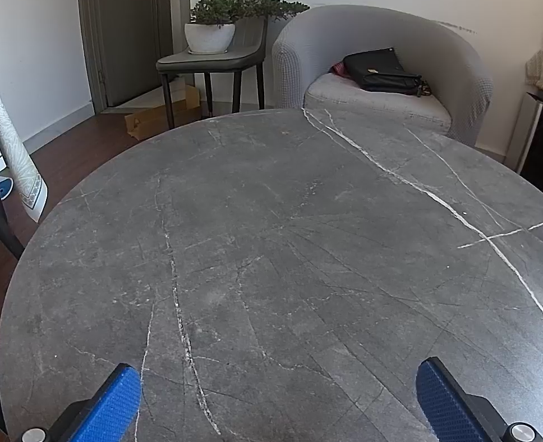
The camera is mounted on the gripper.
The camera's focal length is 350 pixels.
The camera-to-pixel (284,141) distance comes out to 13 inches.
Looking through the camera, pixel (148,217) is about 9 inches away.
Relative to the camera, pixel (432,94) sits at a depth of 45 inches.
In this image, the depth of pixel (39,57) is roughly 63 inches.
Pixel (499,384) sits 5 inches from the camera.
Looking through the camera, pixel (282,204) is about 10 inches away.
